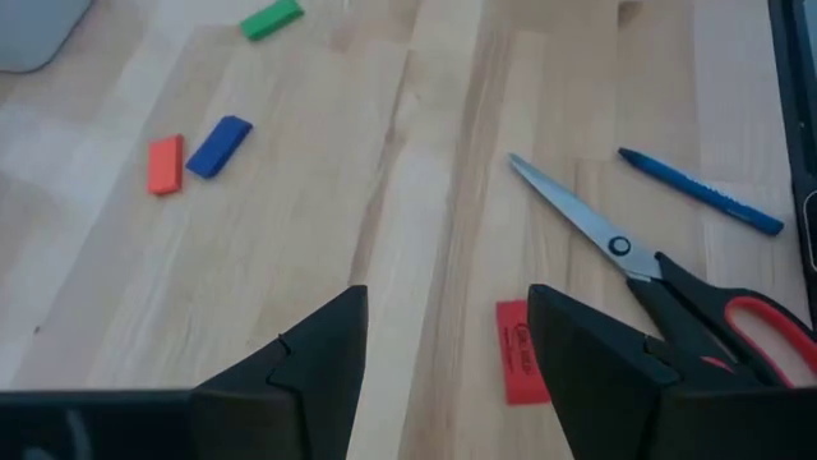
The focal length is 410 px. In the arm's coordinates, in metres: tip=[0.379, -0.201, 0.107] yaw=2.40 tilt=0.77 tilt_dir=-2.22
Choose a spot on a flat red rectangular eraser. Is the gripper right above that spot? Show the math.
Flat red rectangular eraser: pixel (516, 352)
Where the gripper would land: (451, 359)
Error right in the image: about 0.033 m
Error up in the image: about 0.001 m
Image right, in the arm's axes = (cos(yaw), sin(yaw)) = (cos(2.40), sin(2.40)) = (-0.737, 0.675)
Image up, in the arm's axes = (-sin(yaw), cos(yaw)) = (-0.675, -0.737)
Move = error right * image right + error up * image up = 0.033 * (-0.737, 0.675) + 0.001 * (-0.675, -0.737) = (-0.025, 0.022) m
Goal = tip + move = (0.379, -0.201) + (-0.025, 0.022) = (0.354, -0.179) m
Length of the move = sqrt((-0.025)^2 + 0.022^2) = 0.033 m
Lined up (within 0.02 m)? 0.033 >= 0.02, so no
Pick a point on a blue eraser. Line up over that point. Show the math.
Blue eraser: pixel (220, 145)
Where the gripper would land: (451, 359)
Error right in the image: about -0.153 m
Error up in the image: about 0.142 m
Image right, in the arm's axes = (cos(yaw), sin(yaw)) = (cos(2.40), sin(2.40)) = (-0.737, 0.675)
Image up, in the arm's axes = (-sin(yaw), cos(yaw)) = (-0.675, -0.737)
Move = error right * image right + error up * image up = -0.153 * (-0.737, 0.675) + 0.142 * (-0.675, -0.737) = (0.017, -0.208) m
Goal = tip + move = (0.379, -0.201) + (0.017, -0.208) = (0.396, -0.409) m
Length of the move = sqrt(0.017^2 + (-0.208)^2) = 0.209 m
Lined up to begin with (within 0.02 m)? 0.209 >= 0.02, so no
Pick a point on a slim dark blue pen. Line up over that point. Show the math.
Slim dark blue pen: pixel (702, 192)
Where the gripper would land: (451, 359)
Error right in the image: about 0.141 m
Error up in the image: about 0.084 m
Image right, in the arm's axes = (cos(yaw), sin(yaw)) = (cos(2.40), sin(2.40)) = (-0.737, 0.675)
Image up, in the arm's axes = (-sin(yaw), cos(yaw)) = (-0.675, -0.737)
Move = error right * image right + error up * image up = 0.141 * (-0.737, 0.675) + 0.084 * (-0.675, -0.737) = (-0.161, 0.033) m
Goal = tip + move = (0.379, -0.201) + (-0.161, 0.033) = (0.218, -0.168) m
Length of the move = sqrt((-0.161)^2 + 0.033^2) = 0.164 m
Lined up to begin with (within 0.02 m)? 0.164 >= 0.02, so no
